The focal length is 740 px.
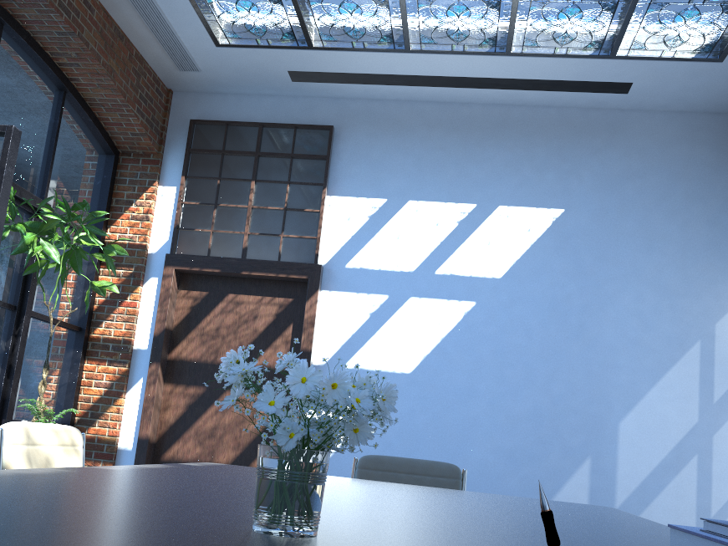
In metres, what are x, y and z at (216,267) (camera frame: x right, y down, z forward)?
(-1.28, -0.04, 6.44)

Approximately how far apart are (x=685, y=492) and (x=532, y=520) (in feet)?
14.2

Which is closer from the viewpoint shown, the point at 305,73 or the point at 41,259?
the point at 41,259

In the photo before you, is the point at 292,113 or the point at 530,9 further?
the point at 292,113

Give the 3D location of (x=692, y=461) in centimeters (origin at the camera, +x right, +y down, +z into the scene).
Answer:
(255, 147, 569)

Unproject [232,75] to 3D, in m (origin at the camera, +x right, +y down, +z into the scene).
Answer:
(-1.14, -1.72, 6.57)

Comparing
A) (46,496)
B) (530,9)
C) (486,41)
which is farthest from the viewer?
(486,41)

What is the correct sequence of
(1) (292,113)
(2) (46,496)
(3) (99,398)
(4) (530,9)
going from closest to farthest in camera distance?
(2) (46,496), (4) (530,9), (3) (99,398), (1) (292,113)

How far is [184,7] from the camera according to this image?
5.61m

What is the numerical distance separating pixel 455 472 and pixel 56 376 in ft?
13.1

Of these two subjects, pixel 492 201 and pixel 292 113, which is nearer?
pixel 492 201

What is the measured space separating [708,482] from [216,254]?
174 inches

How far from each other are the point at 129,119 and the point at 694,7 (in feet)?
14.5

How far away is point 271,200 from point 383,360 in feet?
5.69

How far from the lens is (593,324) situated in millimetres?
6034

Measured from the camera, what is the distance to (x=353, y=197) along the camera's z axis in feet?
21.4

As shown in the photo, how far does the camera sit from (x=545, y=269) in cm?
619

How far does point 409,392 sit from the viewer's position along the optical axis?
6.07 m

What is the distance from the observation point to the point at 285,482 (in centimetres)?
115

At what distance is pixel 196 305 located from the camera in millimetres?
6530

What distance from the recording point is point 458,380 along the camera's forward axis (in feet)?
19.9

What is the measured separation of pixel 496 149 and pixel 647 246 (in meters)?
1.50

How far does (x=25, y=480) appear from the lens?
162 centimetres
